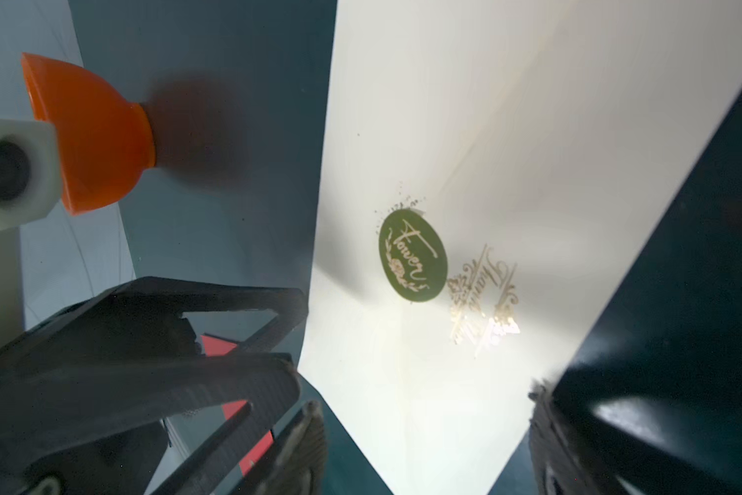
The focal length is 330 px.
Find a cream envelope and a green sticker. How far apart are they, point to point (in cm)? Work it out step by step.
Cream envelope: at (541, 71), depth ~ 7.6 cm
Green sticker: at (409, 242), depth ~ 11.4 cm
Difference in the image plane ~ 4.9 cm
Depth difference = 11.4 - 7.6 = 3.8 cm
Straight-line distance = sqrt(difference in the image plane**2 + depth difference**2) = sqrt(4.9**2 + 3.8**2) = 6.2 cm
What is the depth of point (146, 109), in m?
0.281
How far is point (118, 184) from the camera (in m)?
0.265
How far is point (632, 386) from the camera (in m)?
0.077
